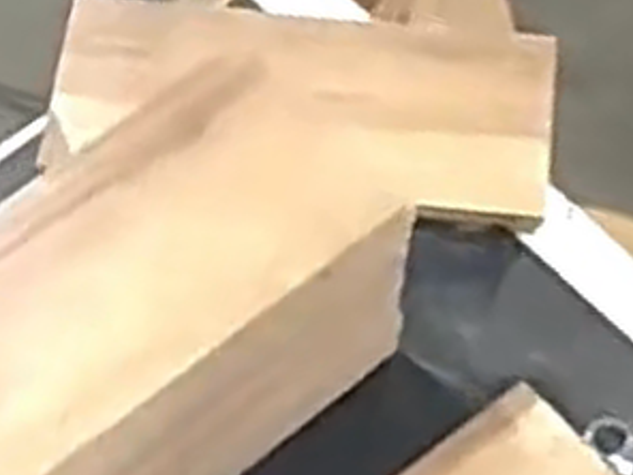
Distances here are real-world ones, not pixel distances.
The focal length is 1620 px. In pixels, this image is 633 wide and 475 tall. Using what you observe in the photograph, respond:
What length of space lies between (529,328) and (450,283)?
0.052 metres

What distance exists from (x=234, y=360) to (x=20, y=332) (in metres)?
0.103

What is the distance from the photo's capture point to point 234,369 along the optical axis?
78.6cm

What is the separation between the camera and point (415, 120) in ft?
3.125

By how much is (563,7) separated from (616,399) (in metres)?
1.409

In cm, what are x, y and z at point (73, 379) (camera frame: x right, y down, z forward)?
(-11.3, 6.6, 74.9)

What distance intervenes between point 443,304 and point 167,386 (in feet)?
0.710

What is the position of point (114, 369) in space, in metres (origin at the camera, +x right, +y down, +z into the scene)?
(-0.094, 0.061, 0.752)

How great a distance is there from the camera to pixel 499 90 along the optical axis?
986mm

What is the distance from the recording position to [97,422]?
74.3 centimetres

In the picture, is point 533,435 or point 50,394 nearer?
point 50,394

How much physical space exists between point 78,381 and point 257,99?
0.178 m

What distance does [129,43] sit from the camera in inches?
39.28

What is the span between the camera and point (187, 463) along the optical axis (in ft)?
2.701

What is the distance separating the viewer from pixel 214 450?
2.744 feet

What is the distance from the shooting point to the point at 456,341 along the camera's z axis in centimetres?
90.4

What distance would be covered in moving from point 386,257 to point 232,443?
0.128 m

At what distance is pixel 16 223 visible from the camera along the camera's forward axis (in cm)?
79.7

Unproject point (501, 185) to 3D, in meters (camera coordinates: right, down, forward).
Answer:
(0.106, -0.030, 0.943)
